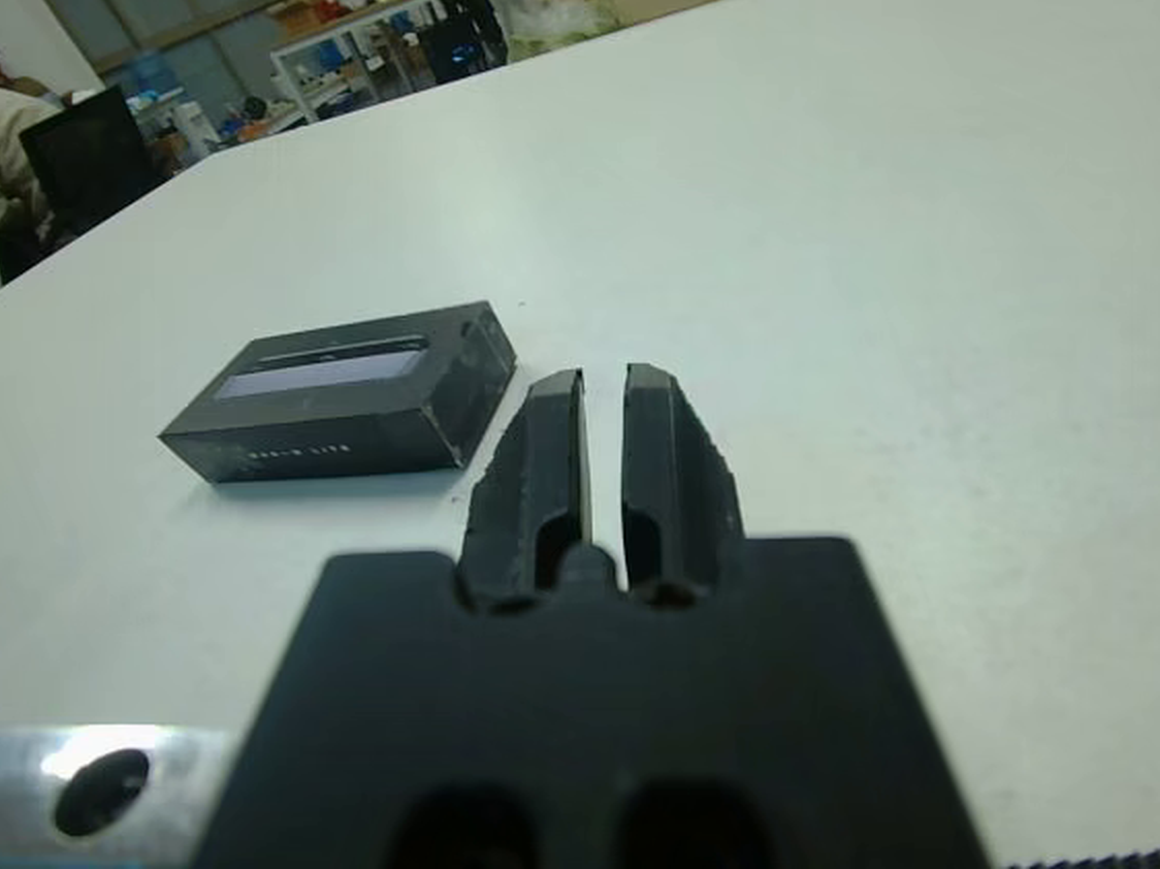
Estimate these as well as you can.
Next: overall length of the box. 12.3 cm, roughly.
Tell me the distance from the camera to the box. Its depth is about 18.7 cm.
